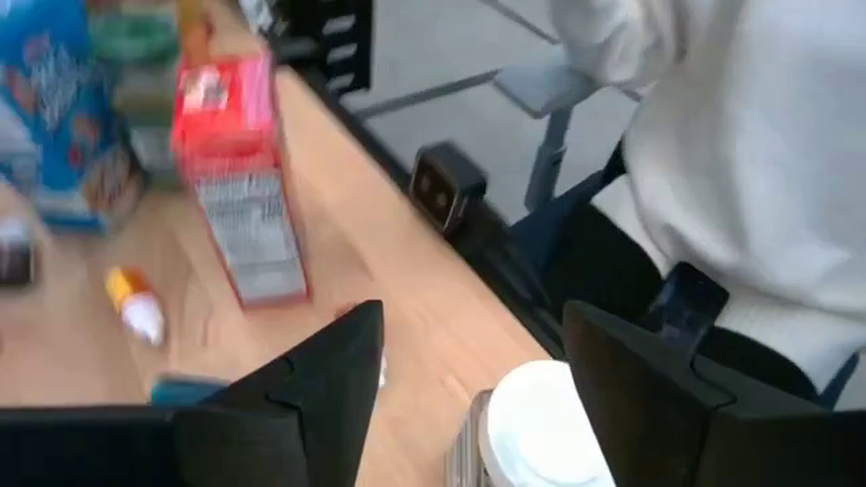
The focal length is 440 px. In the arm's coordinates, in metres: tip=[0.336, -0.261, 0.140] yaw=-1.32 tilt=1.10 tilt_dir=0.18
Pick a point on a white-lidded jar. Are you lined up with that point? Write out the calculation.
White-lidded jar: at (541, 433)
Spot straight below the gripper: (422, 485)
Error right in the picture ~ 0.027 m
Error up in the picture ~ -0.012 m (measured parallel to the ground, though from here the point appears above the landing spot)
Picture right, in the arm's axes = (cos(yaw), sin(yaw)) = (cos(-1.32), sin(-1.32)) = (0.248, -0.969)
Picture up, in the arm's axes = (-sin(yaw), cos(yaw)) = (0.969, 0.248)
Move = error right * picture right + error up * picture up = 0.027 * (0.248, -0.969) + (-0.012) * (0.969, 0.248) = (-0.005, -0.029) m
Goal = tip + move = (0.336, -0.261) + (-0.005, -0.029) = (0.331, -0.290) m
Distance to move = sqrt((-0.005)**2 + (-0.029)**2) = 0.029 m
Lined up (within 0.02 m)? 0.029 >= 0.02, so no
